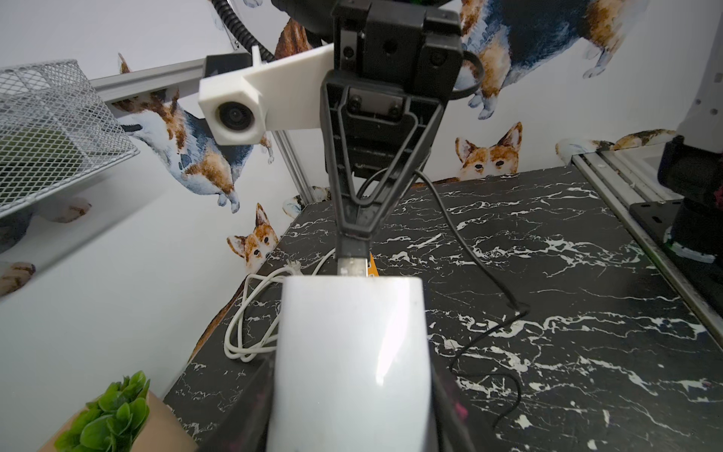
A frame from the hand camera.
What's the distance from my viewpoint to the spot at [582, 280]? I need it in millimeters.

around 351mm

What's the distance from my viewpoint to the spot at [167, 276]? I need it in millimeters.

around 478mm

What's the distance from my viewpoint to the spot at [333, 354]? I need it in millimeters.

around 73mm

What's the distance from my viewpoint to the spot at [577, 293]? I need it in millimeters.

around 340mm

What's the distance from my viewpoint to the spot at [199, 367]? I need it in millimeters.

around 449mm

What's the distance from my viewpoint to the spot at [68, 368]? I need it in millimeters.

around 350mm

